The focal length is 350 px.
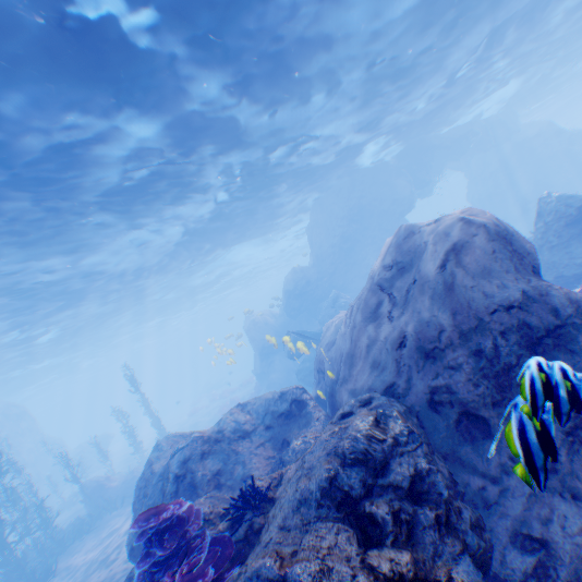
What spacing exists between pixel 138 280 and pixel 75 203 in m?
14.0

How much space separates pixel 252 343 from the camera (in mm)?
29501

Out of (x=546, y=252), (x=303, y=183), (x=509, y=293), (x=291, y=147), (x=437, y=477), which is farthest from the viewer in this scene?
(x=303, y=183)

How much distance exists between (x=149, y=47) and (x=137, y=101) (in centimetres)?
183

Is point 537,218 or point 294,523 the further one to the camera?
point 537,218

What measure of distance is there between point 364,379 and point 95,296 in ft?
83.1

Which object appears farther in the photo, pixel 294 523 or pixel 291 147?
pixel 291 147

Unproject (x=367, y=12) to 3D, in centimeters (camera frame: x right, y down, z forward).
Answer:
(255, -905, 1185)

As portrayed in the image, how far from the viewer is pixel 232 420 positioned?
8.46 meters

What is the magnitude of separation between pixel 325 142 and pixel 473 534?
789 inches

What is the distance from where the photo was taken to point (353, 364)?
6.40 metres

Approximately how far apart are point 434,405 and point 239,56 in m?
11.3

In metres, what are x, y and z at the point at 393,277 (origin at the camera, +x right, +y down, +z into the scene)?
(1.94, -0.24, 6.45)

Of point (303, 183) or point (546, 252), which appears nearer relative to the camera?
point (546, 252)

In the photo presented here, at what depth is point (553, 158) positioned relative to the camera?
3065 centimetres

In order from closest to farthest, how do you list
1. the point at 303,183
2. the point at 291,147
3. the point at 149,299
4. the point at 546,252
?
1. the point at 546,252
2. the point at 291,147
3. the point at 303,183
4. the point at 149,299

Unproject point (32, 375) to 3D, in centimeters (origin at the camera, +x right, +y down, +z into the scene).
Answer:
(-3028, 1007, 4212)

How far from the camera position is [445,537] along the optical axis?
8.58ft

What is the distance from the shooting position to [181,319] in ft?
199

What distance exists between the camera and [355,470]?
3271 mm

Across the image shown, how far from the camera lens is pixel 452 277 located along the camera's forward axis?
15.4ft

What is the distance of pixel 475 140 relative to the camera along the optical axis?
30.9m

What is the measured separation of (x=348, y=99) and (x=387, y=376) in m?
15.3
